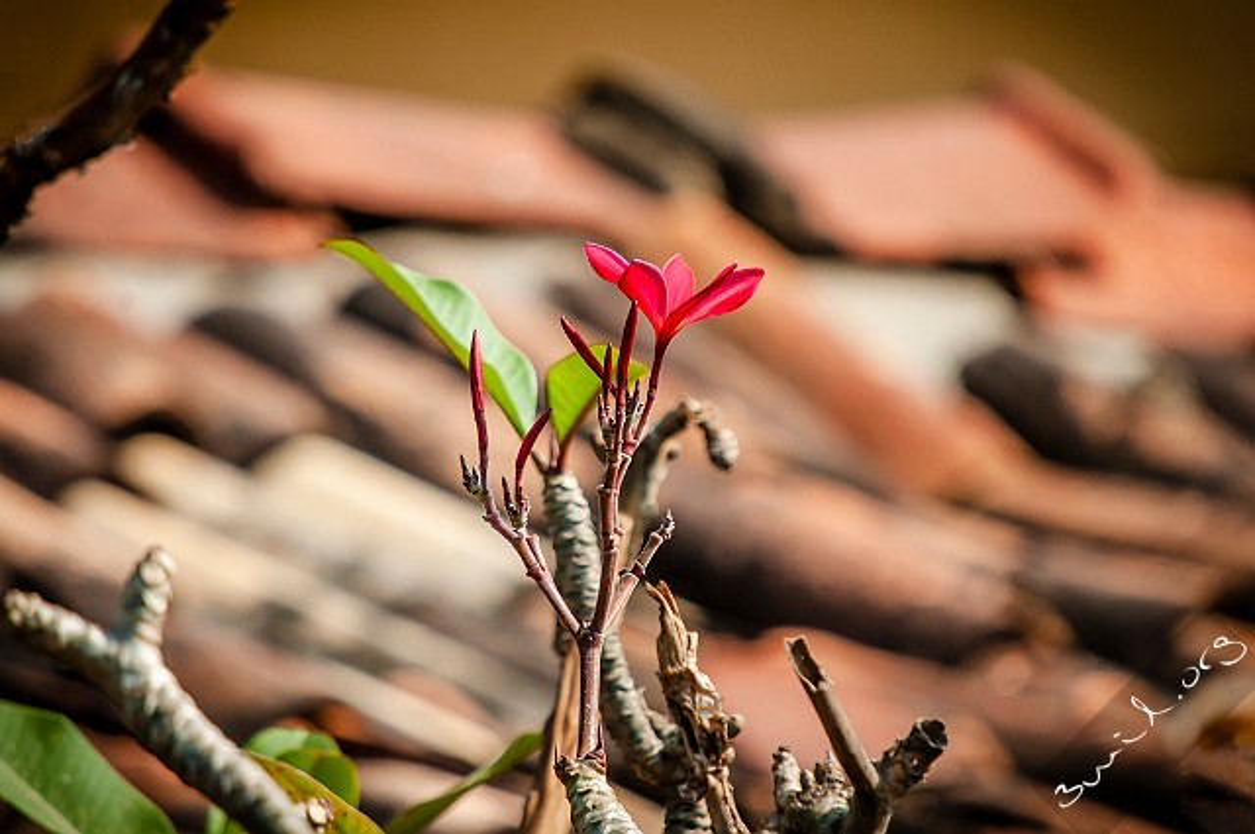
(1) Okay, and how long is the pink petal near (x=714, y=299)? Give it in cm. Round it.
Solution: 5 centimeters
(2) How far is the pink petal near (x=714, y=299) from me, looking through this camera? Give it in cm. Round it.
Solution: 105 centimeters
